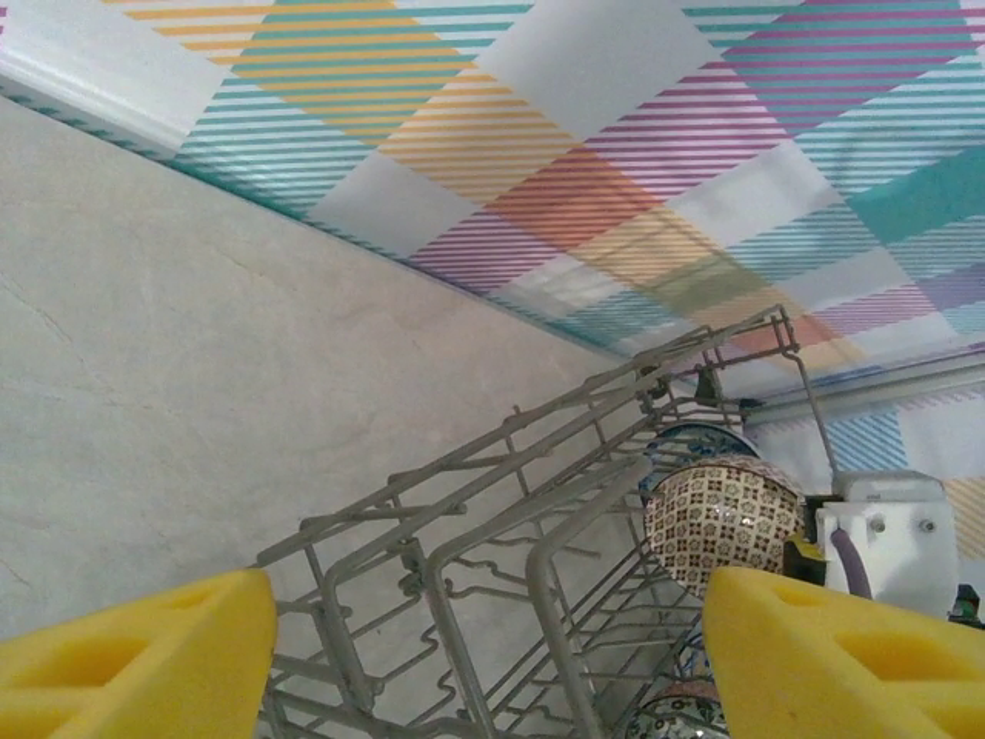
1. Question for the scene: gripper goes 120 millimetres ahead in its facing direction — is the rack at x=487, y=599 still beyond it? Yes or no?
Yes.
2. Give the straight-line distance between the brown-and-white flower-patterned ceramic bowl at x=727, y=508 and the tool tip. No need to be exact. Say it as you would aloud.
Three hundred forty-seven millimetres.
